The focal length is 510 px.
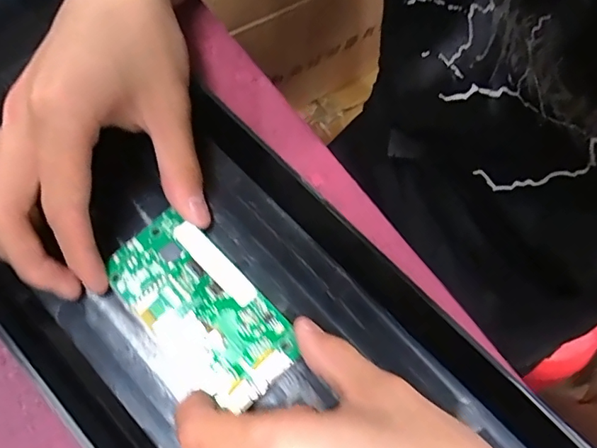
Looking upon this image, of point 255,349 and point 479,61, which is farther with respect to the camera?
point 479,61

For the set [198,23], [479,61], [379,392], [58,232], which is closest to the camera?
[379,392]

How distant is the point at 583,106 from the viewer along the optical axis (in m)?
0.276

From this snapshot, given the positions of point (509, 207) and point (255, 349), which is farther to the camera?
point (509, 207)

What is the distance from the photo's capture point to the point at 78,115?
0.688ft

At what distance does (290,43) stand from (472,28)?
0.403 meters

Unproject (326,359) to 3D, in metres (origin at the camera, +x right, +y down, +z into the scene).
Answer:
(0.011, 0.054, 0.203)

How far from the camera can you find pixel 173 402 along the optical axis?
0.748 feet

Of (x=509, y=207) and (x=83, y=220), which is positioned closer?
(x=83, y=220)

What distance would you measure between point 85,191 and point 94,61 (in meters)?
0.054

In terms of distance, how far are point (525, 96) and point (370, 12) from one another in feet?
1.620

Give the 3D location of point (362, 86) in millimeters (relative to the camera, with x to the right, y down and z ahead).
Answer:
(115, -249, 922)

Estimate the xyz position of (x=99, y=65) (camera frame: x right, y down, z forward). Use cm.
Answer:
(-8.3, -6.6, 21.5)

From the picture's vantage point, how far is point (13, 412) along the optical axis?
0.769 feet

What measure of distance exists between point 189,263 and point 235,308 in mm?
32

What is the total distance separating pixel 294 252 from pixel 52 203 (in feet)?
0.365

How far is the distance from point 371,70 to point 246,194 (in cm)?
71.6

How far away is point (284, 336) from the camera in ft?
0.753

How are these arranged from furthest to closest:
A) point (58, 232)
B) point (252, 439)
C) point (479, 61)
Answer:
point (479, 61)
point (58, 232)
point (252, 439)

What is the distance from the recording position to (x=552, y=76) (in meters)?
0.285

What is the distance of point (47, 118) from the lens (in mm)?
206

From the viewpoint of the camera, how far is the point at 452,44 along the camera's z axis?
35.6cm

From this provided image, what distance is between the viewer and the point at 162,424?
8.90 inches
